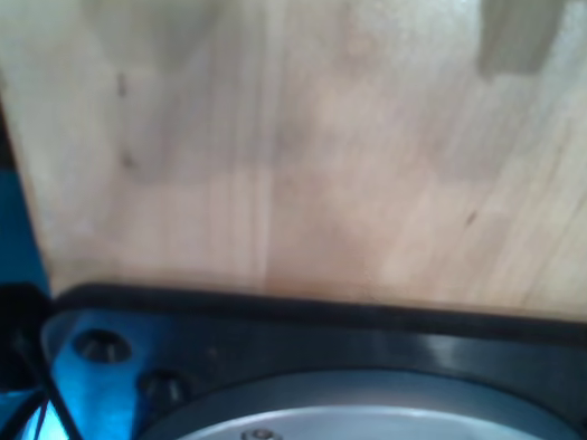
Prompt: distance camera the round metal mount @ 365,439
In meters, please. Leave out the unit.
Response: 0.140

Prompt: Which is farther away in this picture, the point at 236,254 or the point at 262,86?
Response: point at 236,254

Prompt: Does the gap between the lens and the point at 464,139 exceed 0.2 m? Return a boolean.
Response: false

Prompt: At what distance from the camera does the point at 304,303 appear, in meters? Leave out the unit.
Response: 0.132

Prompt: What distance is there between the point at 178,388 and the round metal mount @ 365,439, in meters? Leave out the unit.
Response: 0.040

Prompt: Give me the depth of the point at 103,3. In meters, please. Leave out the unit.
Response: 0.091

